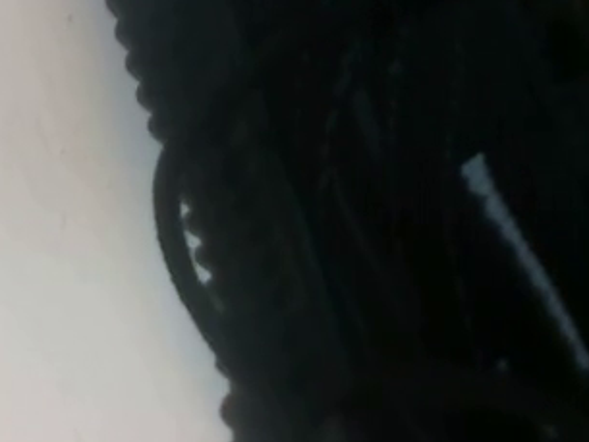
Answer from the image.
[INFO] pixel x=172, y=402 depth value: 42.0 cm
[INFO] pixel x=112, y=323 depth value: 41.2 cm
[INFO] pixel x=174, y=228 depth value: 43.2 cm
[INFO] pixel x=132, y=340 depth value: 41.6 cm
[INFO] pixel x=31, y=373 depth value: 39.3 cm
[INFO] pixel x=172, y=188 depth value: 43.0 cm
